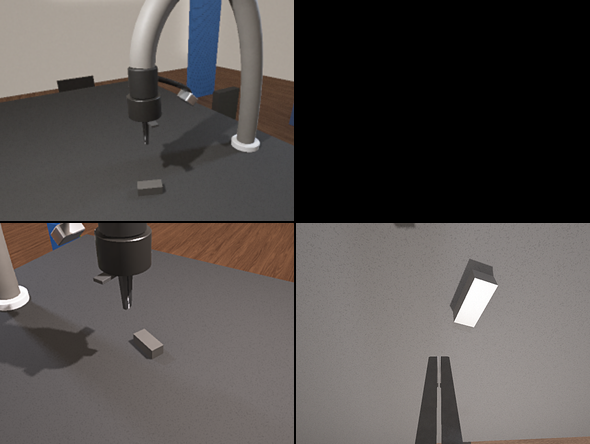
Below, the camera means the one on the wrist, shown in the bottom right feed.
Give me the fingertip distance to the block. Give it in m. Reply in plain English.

It measures 0.104 meters.

